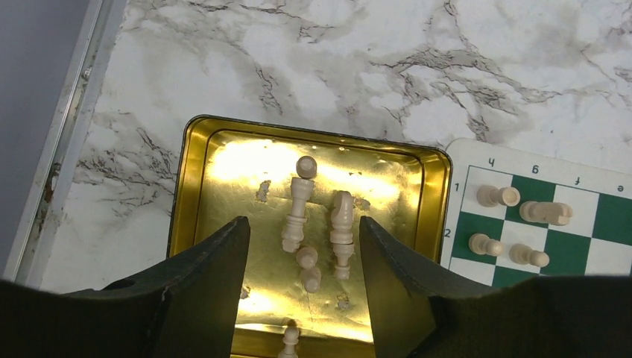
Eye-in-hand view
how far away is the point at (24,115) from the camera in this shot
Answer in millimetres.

Depth: 254 mm.

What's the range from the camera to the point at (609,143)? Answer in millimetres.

About 264 mm.

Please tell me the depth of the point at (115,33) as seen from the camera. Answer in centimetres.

It's about 25.2 cm away.

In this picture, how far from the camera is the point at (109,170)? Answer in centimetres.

The point at (109,170) sits about 24.9 cm away.

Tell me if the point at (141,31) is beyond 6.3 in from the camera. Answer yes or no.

yes

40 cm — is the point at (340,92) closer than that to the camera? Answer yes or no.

yes

